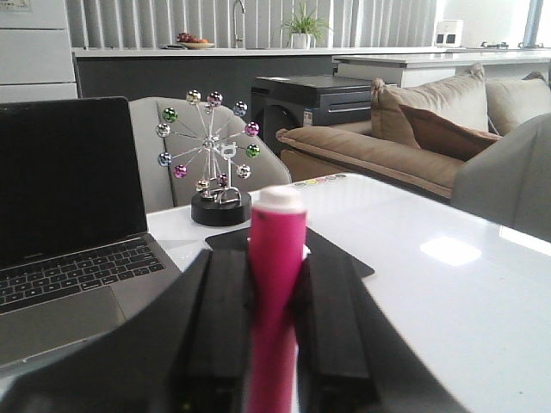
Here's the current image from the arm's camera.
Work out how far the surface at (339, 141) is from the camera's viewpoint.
~157.1 cm

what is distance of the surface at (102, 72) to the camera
~292.9 cm

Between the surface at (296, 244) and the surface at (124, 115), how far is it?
~55.3 cm

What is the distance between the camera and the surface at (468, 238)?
~65.5 cm

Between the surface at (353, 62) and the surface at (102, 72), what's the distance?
~172.5 cm

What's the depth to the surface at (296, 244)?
~10.7 cm

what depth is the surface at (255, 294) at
~10.8 cm

